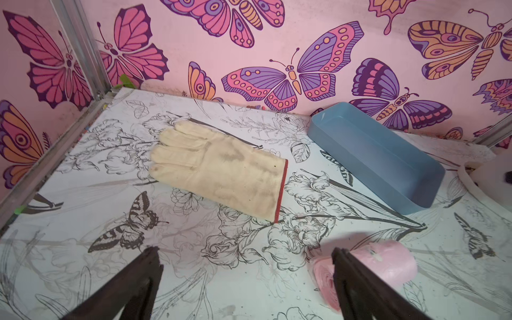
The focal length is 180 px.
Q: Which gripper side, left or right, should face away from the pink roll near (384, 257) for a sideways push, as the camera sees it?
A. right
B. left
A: B
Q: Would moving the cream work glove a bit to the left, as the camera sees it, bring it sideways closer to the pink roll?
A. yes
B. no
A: B
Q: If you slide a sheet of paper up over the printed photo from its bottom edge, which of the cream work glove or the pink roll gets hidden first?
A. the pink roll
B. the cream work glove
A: A
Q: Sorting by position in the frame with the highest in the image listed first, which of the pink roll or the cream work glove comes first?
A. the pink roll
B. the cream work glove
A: B
